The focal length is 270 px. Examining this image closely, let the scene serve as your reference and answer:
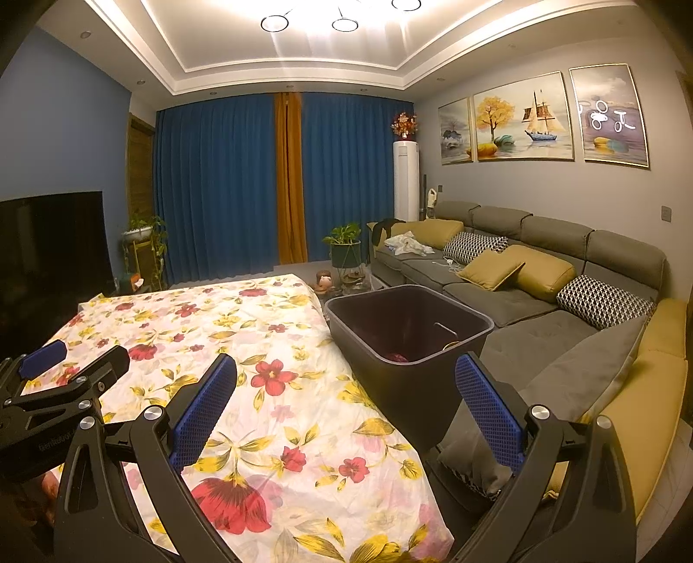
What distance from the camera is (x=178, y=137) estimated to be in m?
2.590

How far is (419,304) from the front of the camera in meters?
0.560

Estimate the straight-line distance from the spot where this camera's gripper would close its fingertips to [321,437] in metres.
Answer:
0.187

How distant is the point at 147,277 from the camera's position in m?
2.000

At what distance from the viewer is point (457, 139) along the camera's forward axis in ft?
8.639

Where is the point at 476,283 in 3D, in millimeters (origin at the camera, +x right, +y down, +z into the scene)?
(902, -2, 1694)

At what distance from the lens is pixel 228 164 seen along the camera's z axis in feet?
9.570

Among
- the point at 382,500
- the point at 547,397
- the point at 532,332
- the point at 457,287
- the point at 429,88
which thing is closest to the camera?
the point at 382,500

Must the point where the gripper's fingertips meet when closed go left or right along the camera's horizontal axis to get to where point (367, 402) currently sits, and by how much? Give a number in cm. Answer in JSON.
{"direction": "right", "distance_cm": 2.7}

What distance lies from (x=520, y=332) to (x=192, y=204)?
3552 millimetres

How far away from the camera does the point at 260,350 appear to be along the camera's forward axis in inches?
16.91

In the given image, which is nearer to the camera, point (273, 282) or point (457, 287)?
point (273, 282)

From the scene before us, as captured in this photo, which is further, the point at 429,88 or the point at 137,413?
the point at 429,88

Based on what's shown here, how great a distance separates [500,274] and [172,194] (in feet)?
11.937

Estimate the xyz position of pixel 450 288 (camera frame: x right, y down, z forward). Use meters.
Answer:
(0.715, 0.030, 1.730)

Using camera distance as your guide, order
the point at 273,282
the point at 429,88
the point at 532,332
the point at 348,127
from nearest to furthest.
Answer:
the point at 273,282 → the point at 532,332 → the point at 429,88 → the point at 348,127

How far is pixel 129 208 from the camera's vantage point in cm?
205.7

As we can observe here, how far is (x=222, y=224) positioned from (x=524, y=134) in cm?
349.5

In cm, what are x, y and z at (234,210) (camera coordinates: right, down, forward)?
(-139.6, -92.4, 310.8)

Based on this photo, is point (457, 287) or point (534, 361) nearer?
point (534, 361)

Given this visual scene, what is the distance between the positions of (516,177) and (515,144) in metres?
0.321

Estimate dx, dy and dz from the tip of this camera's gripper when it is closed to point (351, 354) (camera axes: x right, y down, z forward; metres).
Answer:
(0.009, 0.069, 0.261)

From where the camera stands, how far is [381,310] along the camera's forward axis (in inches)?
21.53

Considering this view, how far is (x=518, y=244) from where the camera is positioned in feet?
6.151

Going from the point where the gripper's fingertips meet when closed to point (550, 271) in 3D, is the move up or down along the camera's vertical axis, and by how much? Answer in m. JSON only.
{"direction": "up", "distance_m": 0.118}

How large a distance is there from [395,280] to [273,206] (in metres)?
1.818

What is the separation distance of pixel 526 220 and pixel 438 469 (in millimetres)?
2043
